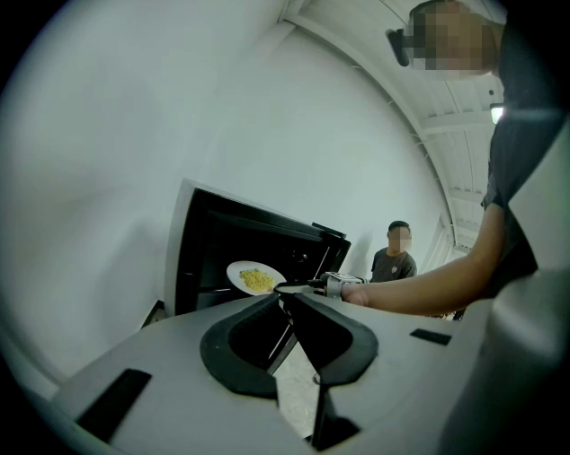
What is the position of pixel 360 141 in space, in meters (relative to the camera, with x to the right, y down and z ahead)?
(0.678, -0.781, 1.013)

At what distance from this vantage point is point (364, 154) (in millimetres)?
1053

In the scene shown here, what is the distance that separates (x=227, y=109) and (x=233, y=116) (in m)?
0.07

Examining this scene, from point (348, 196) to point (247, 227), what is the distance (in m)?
1.10

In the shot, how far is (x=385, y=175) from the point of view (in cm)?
118.1

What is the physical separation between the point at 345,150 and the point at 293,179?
21.45 inches

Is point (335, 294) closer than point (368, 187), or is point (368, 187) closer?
point (335, 294)

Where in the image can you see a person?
[397, 258]

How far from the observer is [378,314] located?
6.4cm

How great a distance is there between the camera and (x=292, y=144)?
869 mm

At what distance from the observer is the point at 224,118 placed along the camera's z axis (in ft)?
2.29

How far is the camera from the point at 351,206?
1121 millimetres

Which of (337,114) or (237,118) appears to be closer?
(237,118)

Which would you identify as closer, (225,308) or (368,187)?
(225,308)

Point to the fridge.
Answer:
(229,240)

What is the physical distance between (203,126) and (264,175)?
20.44 inches

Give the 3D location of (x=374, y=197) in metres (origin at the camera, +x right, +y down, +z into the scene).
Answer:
(0.885, -0.295, 1.188)

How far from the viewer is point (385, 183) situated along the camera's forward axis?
3.940 ft

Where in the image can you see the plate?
[255,278]

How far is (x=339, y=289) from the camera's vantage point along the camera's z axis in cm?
23.9
